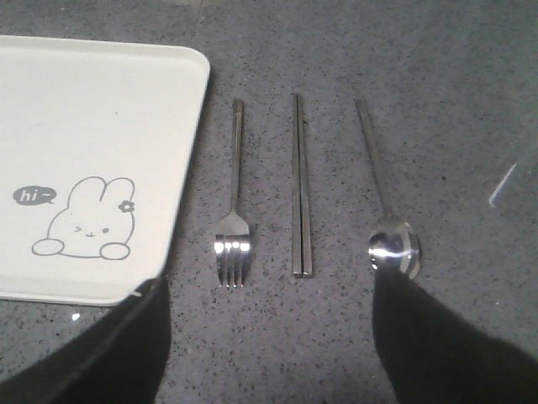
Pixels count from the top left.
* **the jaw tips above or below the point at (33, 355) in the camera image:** above
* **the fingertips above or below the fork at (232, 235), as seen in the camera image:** below
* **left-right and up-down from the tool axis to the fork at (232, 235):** 0.029 metres left / 0.061 metres down
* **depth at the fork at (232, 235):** 0.295 metres
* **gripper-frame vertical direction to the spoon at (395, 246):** down
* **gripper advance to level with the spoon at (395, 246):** 0.167 metres
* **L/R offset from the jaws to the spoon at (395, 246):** 0.088 metres right
